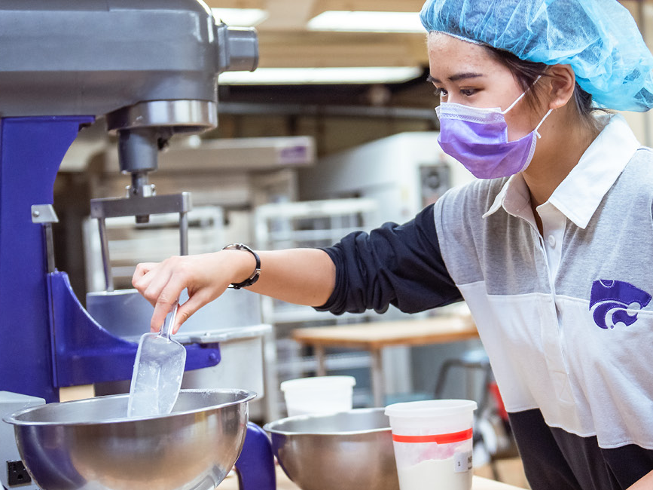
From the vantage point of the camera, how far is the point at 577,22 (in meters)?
1.21

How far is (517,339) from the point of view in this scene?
1.29 meters

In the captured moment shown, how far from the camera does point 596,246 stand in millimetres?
1178

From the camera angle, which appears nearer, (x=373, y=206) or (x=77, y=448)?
(x=77, y=448)

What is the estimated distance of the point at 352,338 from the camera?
174 inches

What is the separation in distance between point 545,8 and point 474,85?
134 mm

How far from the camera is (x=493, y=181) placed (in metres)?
1.43

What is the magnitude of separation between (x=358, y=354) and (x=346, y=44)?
245 centimetres

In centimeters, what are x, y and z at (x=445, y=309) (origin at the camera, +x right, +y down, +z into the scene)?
(88, 47, 679)

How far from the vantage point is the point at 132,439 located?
0.90 meters

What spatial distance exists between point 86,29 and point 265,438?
23.5 inches

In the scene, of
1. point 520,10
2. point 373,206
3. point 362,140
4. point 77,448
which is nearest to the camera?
point 77,448

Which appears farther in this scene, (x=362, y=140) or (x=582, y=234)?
(x=362, y=140)

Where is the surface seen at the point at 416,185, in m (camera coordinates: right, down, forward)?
(0.67, -0.44, 6.86)

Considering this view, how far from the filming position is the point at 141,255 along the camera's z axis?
609cm

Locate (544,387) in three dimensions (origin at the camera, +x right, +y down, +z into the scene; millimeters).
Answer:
(302, 198, 1272)

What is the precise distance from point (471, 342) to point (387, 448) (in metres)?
4.80

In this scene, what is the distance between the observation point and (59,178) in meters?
7.15

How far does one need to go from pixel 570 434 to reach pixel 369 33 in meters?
6.27

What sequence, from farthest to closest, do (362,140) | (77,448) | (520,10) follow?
1. (362,140)
2. (520,10)
3. (77,448)

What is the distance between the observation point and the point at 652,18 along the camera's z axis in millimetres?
3779

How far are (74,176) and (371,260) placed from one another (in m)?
6.24

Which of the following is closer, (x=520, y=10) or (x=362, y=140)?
(x=520, y=10)
